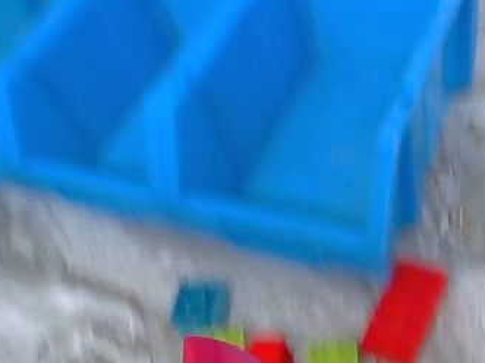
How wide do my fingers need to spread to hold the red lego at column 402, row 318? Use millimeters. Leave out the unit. 32
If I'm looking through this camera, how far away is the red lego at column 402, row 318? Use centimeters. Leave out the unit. 33.4
